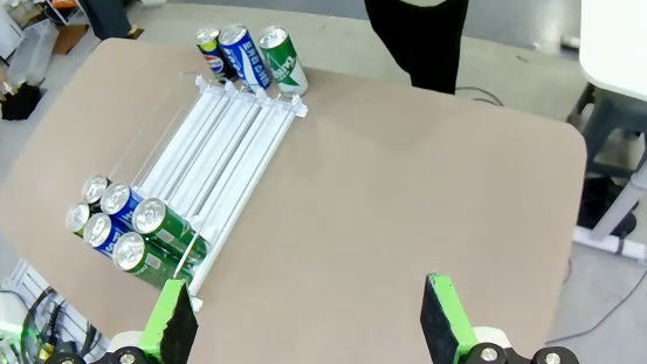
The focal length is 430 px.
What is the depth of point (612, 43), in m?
0.66
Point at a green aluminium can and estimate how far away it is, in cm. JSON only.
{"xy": [276, 45], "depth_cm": 65.4}
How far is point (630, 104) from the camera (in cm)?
108.4
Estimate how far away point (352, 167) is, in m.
0.65
